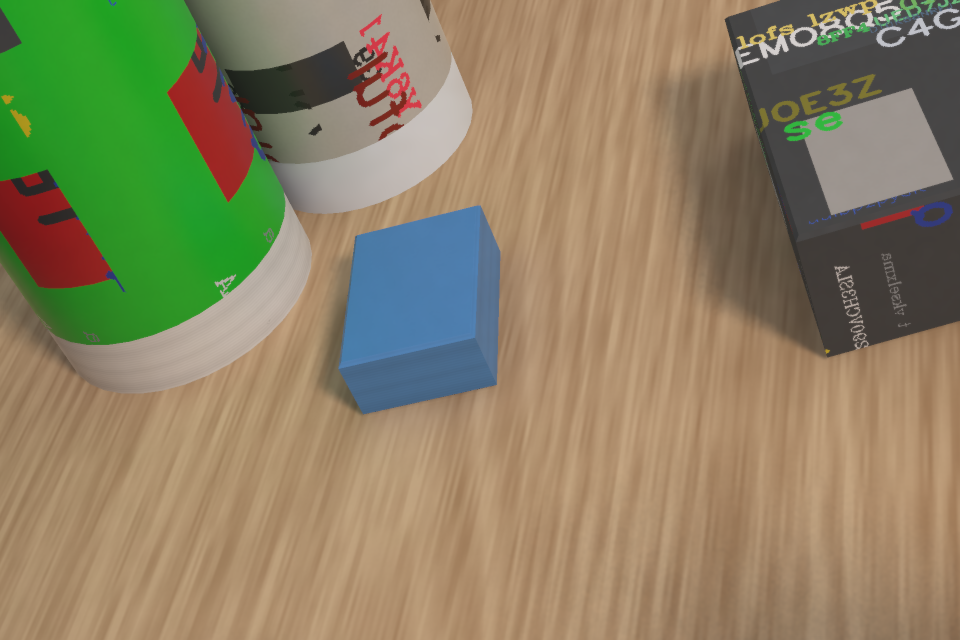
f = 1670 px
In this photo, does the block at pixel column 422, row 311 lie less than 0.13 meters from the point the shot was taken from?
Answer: No
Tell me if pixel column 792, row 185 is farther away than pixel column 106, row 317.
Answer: No
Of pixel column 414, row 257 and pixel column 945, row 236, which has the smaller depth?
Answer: Pixel column 945, row 236
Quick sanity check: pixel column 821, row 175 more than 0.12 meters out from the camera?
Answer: Yes
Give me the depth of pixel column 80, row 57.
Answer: 0.303 meters
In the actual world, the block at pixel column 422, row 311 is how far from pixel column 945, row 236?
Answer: 0.098 meters
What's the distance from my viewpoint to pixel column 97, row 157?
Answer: 0.314 meters
